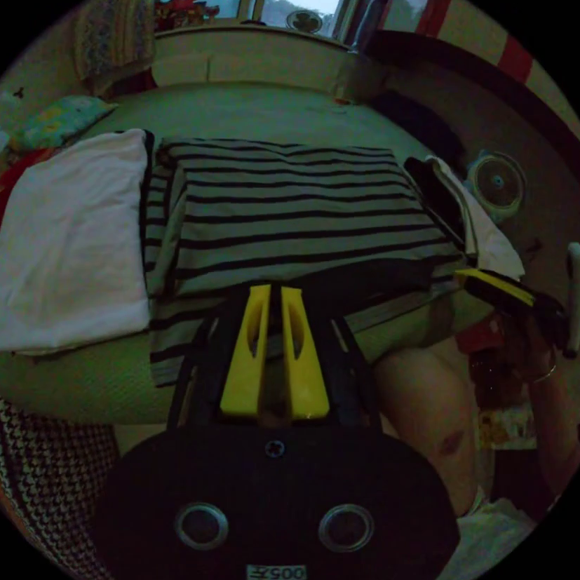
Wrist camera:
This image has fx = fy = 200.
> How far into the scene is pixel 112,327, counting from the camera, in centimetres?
24.3 centimetres
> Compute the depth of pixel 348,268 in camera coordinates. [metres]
0.368 metres
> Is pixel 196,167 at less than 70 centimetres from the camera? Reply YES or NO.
YES
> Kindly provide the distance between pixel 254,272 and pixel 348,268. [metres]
0.178 metres
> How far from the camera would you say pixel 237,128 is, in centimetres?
56.0 centimetres
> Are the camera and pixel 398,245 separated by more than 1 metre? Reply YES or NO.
NO
